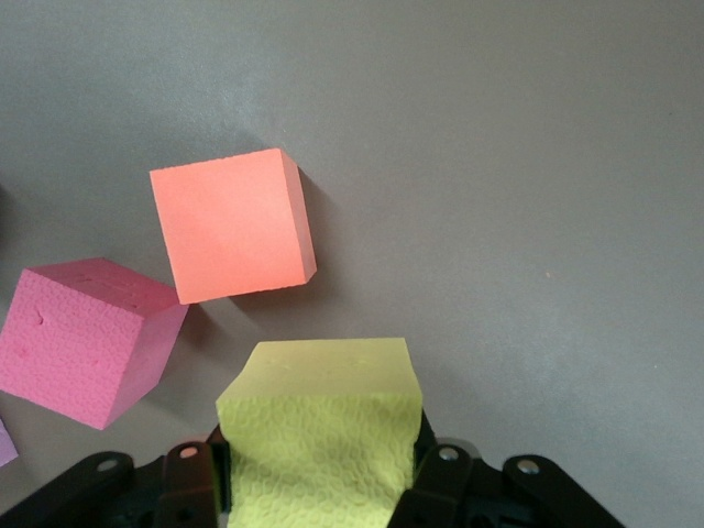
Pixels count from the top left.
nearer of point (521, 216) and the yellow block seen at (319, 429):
the yellow block seen at (319, 429)
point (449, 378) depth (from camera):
258 mm
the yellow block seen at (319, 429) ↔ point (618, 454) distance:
235 mm
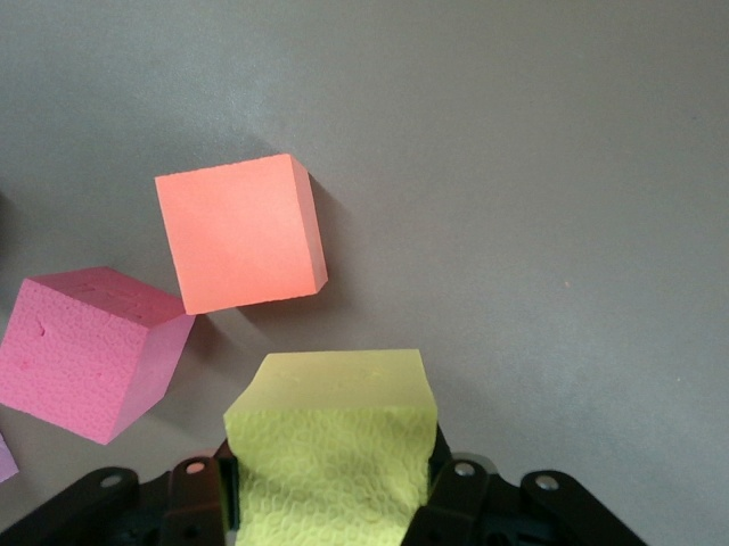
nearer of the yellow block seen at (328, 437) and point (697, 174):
the yellow block seen at (328, 437)
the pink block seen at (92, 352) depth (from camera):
196 mm
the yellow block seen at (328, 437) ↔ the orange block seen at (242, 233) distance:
104 mm
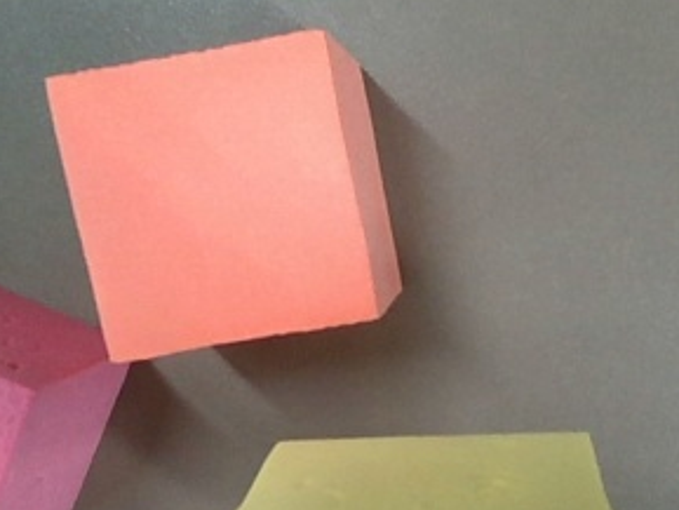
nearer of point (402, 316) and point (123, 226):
point (123, 226)
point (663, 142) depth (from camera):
239 mm
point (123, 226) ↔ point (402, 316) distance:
84 mm
